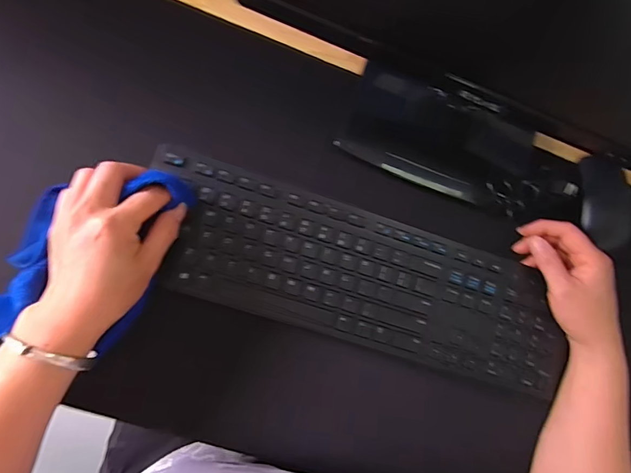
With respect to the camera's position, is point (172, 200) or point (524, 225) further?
point (524, 225)

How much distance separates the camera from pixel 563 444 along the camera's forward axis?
13.58 inches

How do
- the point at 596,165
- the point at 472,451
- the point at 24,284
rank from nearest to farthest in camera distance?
the point at 24,284
the point at 472,451
the point at 596,165

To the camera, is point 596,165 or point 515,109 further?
point 515,109

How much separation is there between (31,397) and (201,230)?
172mm

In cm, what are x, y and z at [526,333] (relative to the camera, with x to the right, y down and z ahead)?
(21.5, 9.9, 38.1)

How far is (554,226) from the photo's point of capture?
1.236 ft

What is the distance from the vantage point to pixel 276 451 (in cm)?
41.4

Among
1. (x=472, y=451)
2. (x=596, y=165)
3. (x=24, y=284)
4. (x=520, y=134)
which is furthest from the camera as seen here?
(x=520, y=134)

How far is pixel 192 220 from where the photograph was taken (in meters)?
0.37

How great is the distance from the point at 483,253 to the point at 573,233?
0.09 metres

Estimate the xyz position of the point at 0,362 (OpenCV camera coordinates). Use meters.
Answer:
(-0.222, 0.090, 0.297)

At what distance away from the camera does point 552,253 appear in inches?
14.68

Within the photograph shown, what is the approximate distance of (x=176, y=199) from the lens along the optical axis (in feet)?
1.12

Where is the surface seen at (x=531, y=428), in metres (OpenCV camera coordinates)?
(0.222, 0.197, 0.379)

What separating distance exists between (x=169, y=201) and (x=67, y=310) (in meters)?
0.11

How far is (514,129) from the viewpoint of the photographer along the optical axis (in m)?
0.51

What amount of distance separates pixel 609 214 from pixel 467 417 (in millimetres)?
278

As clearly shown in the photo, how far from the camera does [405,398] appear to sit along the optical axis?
38.4 centimetres

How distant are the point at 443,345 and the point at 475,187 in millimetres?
170

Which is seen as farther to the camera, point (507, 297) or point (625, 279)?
point (625, 279)

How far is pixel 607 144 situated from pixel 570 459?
342 millimetres

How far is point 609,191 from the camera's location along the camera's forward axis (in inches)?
16.71
